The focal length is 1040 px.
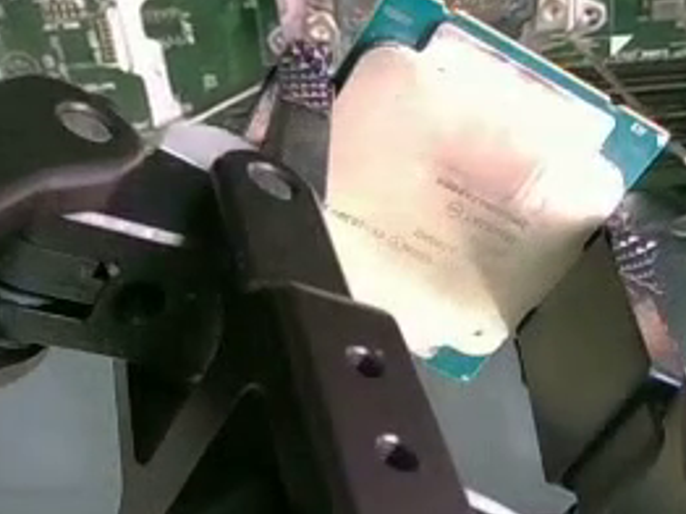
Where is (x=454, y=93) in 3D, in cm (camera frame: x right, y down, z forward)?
(1.5, -2.2, 13.7)

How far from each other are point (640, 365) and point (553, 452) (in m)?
0.02

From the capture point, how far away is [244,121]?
13.25 inches

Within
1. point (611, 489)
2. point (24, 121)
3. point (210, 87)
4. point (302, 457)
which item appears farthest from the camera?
point (210, 87)

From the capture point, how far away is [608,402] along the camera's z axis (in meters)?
0.13

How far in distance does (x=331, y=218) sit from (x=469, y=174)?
0.02 metres

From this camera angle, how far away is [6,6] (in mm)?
321

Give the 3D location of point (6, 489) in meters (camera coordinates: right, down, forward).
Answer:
(-0.082, 0.057, 0.256)

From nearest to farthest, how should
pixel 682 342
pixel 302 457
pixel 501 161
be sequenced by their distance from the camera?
pixel 302 457
pixel 501 161
pixel 682 342

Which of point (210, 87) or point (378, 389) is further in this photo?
point (210, 87)

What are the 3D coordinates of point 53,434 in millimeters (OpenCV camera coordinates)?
(-77, 47, 278)

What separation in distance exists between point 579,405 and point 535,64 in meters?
0.05

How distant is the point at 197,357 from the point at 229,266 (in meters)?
0.01

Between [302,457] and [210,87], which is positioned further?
[210,87]

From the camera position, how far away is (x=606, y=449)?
0.13 metres

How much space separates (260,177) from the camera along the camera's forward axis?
110mm

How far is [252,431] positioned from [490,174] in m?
0.07

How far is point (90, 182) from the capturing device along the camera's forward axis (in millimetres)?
98

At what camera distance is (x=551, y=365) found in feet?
0.48

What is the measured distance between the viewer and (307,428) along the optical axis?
0.08 metres

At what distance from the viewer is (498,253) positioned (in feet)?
0.49

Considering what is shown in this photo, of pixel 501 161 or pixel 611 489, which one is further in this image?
pixel 501 161

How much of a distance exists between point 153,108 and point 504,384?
0.14 meters
